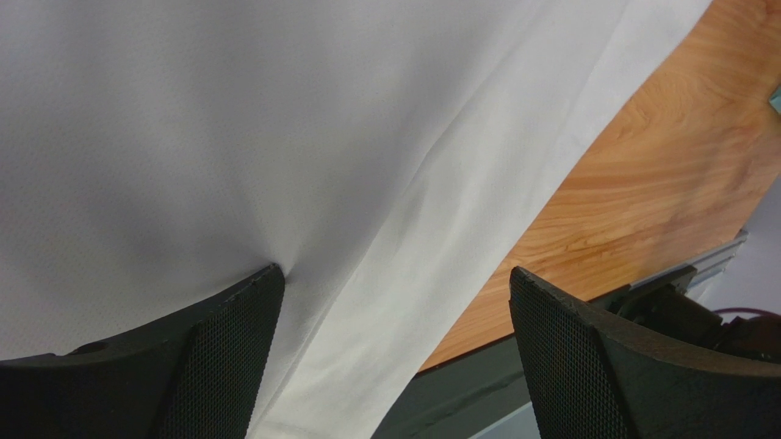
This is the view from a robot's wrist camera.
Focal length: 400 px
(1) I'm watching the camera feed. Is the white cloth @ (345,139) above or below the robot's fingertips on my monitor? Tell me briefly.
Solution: In the frame, the white cloth @ (345,139) is above the robot's fingertips.
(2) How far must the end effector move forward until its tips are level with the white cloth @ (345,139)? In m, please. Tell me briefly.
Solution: Around 0.032m forward.
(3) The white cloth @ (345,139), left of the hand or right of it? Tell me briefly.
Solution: Left, no doubt.
